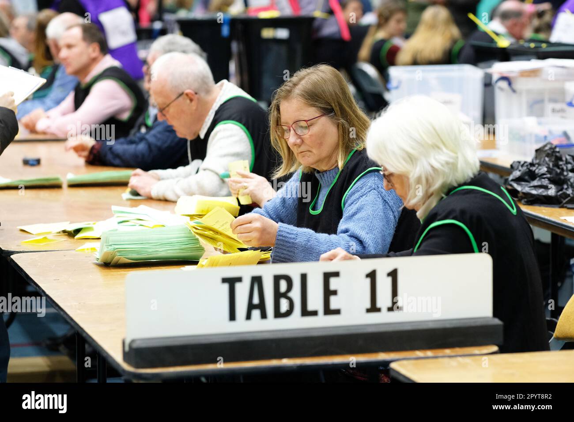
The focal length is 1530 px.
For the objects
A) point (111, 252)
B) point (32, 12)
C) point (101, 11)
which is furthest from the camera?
point (32, 12)

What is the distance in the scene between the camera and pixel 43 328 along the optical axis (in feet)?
30.0

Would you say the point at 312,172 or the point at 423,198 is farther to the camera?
the point at 312,172

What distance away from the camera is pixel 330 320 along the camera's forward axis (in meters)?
3.52

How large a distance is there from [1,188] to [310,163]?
114 inches

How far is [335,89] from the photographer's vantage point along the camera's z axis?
197 inches

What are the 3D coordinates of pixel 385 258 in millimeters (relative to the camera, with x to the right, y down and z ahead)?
(243, 116, 3770)

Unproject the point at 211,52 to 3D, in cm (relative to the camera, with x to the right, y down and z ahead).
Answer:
(-70, -146, 1411)

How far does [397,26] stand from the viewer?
16.7 m

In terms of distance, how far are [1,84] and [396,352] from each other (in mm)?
3222

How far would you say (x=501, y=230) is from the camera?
3.82 meters

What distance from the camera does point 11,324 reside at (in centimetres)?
924

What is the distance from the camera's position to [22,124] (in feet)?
37.8

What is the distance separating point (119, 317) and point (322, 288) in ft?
2.44

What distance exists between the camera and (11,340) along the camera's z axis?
8691 millimetres

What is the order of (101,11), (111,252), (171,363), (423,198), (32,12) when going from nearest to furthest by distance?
(171,363) → (423,198) → (111,252) → (101,11) → (32,12)

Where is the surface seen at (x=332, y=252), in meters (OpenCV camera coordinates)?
(0.12, 0.11, 4.00)

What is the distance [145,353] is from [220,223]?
5.50 ft

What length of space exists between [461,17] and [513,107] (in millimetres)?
7736

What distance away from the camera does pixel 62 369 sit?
304 inches

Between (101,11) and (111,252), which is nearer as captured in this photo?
(111,252)

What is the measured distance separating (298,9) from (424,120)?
13.0 metres

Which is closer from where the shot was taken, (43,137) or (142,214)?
(142,214)
